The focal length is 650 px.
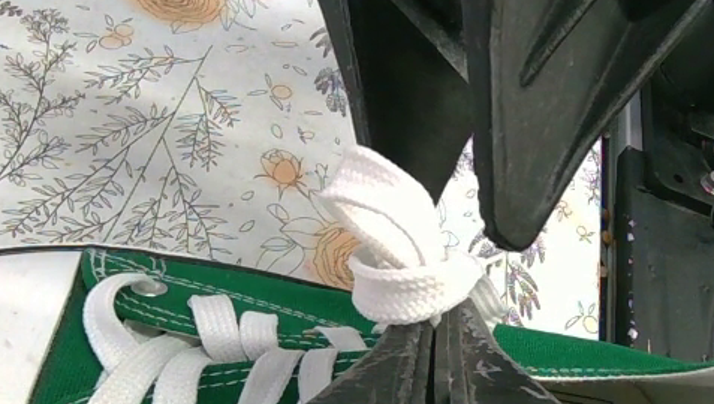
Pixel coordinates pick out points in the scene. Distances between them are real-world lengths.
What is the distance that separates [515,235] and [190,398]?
91 millimetres

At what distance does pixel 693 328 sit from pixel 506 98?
211 millimetres

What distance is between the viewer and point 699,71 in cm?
35.0

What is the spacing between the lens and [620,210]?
0.317 metres

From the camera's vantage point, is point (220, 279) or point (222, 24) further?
point (222, 24)

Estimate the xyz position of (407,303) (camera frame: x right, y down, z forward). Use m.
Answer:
(0.009, 0.018, 0.114)

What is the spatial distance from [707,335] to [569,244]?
0.077 metres

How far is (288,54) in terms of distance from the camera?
1.093 feet

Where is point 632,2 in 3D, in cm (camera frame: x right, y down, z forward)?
(6.5, -4.7, 14.6)

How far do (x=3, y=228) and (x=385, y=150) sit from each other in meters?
0.152

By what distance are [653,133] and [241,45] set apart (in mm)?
227

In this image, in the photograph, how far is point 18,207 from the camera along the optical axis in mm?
250

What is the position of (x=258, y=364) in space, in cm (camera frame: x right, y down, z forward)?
(-2.4, 4.1, 16.6)

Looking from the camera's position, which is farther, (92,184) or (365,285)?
(92,184)

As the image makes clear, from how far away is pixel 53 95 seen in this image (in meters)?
0.285

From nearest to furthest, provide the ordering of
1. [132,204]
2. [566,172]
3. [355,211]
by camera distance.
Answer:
1. [355,211]
2. [566,172]
3. [132,204]

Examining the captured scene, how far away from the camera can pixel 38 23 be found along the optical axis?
0.308 metres

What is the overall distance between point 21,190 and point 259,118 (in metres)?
0.098

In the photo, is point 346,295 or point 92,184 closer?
point 346,295

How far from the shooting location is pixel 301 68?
329 mm

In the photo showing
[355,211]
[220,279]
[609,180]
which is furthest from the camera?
[609,180]

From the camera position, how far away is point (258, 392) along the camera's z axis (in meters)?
0.164

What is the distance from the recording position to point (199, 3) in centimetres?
34.1
